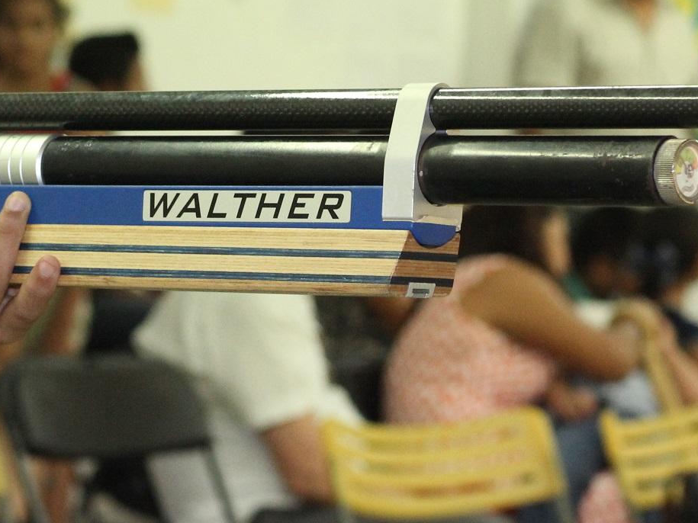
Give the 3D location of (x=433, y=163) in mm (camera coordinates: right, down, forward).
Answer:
(36, -42, 850)

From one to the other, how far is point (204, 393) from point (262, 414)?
0.48ft

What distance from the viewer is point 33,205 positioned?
0.92m

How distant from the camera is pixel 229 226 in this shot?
2.88 ft

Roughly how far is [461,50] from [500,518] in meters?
4.11

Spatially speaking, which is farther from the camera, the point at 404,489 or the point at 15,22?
the point at 15,22

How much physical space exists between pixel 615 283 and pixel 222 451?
1.59 m

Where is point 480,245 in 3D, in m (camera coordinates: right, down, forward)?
(0.27, -0.03, 4.12)

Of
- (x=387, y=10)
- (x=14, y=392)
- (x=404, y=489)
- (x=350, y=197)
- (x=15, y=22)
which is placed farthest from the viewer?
(x=387, y=10)

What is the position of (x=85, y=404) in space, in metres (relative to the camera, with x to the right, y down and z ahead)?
(-0.46, 0.25, 3.39)

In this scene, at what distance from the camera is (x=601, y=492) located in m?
3.99

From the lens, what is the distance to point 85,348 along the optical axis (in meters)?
5.28

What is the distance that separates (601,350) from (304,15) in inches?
124

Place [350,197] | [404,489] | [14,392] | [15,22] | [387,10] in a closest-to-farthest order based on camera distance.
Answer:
1. [350,197]
2. [14,392]
3. [404,489]
4. [15,22]
5. [387,10]

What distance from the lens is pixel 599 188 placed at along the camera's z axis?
0.82 meters

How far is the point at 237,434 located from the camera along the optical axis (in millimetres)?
3722

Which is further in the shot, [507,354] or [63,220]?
[507,354]

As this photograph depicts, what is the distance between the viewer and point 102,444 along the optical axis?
11.0 feet

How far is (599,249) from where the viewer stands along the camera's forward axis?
4987 millimetres

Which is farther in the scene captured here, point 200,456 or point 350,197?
point 200,456

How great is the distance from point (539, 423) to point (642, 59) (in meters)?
3.71

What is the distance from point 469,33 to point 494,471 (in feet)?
14.0

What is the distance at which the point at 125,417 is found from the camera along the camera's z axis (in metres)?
3.43
